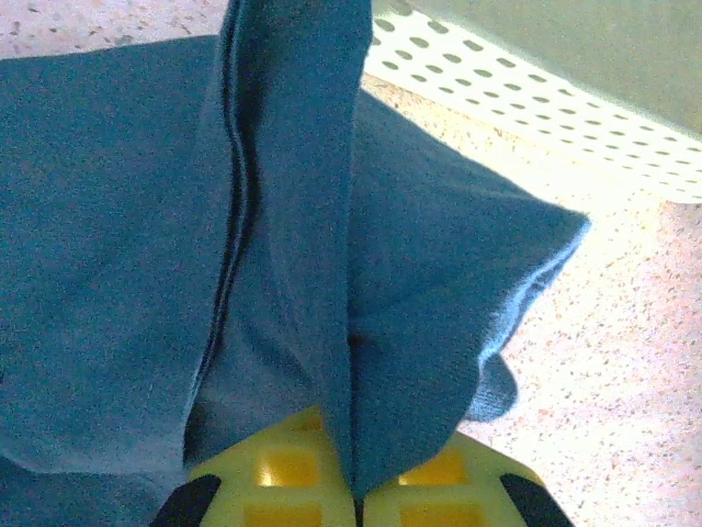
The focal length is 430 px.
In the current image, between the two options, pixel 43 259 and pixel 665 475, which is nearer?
pixel 43 259

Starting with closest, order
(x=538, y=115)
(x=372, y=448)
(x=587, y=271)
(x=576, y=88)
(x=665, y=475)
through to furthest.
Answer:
(x=372, y=448) → (x=576, y=88) → (x=538, y=115) → (x=587, y=271) → (x=665, y=475)

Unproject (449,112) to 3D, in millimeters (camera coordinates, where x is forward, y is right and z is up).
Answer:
(228, 51, 83)

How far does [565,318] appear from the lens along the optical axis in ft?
0.872

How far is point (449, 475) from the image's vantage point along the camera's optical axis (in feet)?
0.223

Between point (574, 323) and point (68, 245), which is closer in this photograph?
point (68, 245)

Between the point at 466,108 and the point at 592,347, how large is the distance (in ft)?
0.573

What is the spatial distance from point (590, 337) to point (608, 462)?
9.1 centimetres

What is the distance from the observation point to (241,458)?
0.223 feet

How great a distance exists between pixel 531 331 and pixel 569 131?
118 mm

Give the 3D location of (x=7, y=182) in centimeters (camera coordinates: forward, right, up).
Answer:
(15.7, -12.8, 3.1)

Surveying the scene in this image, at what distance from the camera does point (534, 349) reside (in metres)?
0.261

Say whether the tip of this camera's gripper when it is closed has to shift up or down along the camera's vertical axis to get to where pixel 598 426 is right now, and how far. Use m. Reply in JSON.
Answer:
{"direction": "down", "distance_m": 0.071}

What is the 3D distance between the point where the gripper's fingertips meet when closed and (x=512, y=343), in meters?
0.188

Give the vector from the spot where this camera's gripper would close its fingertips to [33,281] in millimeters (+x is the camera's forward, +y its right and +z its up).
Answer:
(63, -119, 30)

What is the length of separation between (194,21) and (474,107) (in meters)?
0.135

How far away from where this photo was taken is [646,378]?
29.1 cm

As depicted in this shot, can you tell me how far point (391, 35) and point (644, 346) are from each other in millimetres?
264

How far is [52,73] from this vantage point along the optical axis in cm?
16.1

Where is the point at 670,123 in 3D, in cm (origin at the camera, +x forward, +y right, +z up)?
(17.1, 12.8, 5.8)

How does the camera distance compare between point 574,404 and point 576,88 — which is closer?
point 576,88

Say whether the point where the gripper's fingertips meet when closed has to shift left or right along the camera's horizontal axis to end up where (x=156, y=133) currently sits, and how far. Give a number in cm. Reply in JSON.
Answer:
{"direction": "left", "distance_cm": 7.7}

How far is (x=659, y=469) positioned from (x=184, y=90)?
1.248 feet

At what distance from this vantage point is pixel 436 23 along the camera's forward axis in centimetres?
14.1

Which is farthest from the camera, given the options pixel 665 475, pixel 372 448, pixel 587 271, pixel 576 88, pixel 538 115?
pixel 665 475

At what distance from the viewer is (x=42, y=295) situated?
0.157 m

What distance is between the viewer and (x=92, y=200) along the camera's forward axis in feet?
0.525
